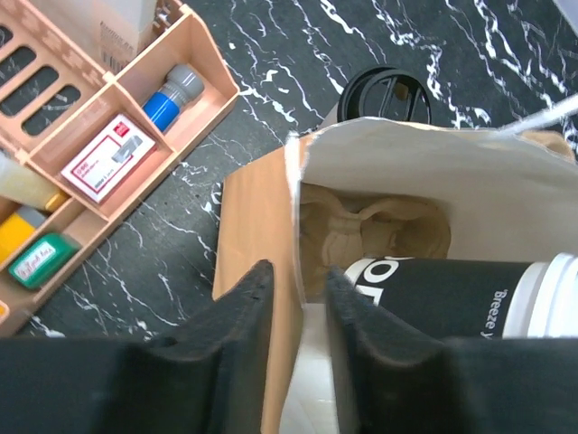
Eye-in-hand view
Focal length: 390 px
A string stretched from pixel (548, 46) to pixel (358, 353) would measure 62.9cm.
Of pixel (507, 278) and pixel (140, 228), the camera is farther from pixel (140, 228).
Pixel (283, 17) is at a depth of 42.0cm.
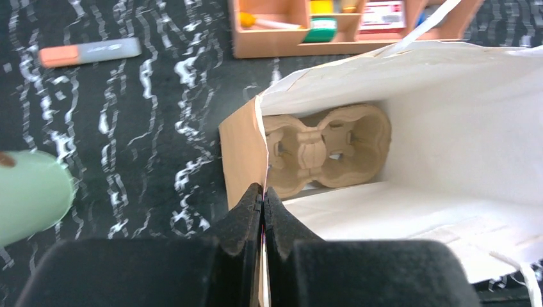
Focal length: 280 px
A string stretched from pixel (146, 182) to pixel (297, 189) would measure 21.2cm.
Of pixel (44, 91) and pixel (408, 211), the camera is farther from pixel (44, 91).
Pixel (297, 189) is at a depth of 29.8cm.
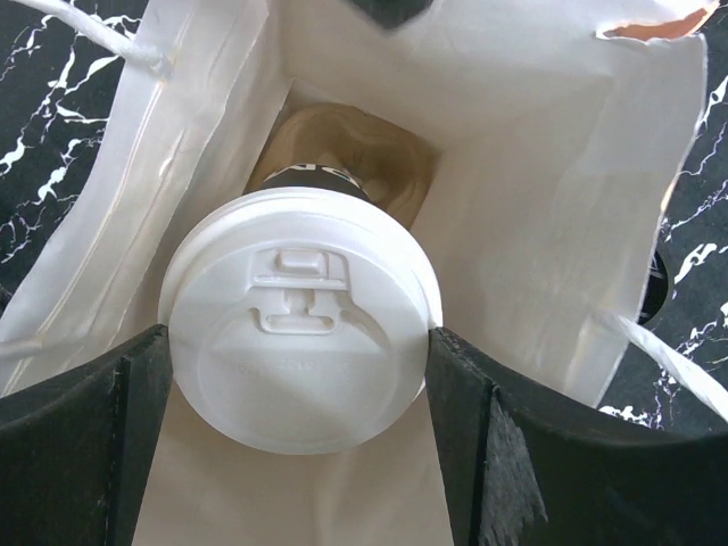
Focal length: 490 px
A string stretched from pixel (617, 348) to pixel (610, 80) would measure 7.8cm.
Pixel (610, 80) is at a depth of 14.9cm.
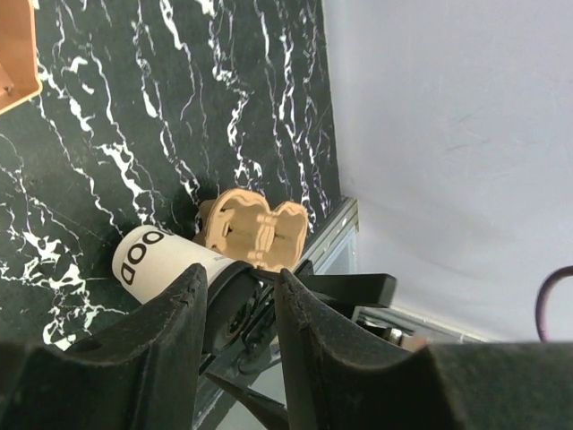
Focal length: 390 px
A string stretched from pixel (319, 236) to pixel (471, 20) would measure 40.2cm.
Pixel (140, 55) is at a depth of 34.0cm.
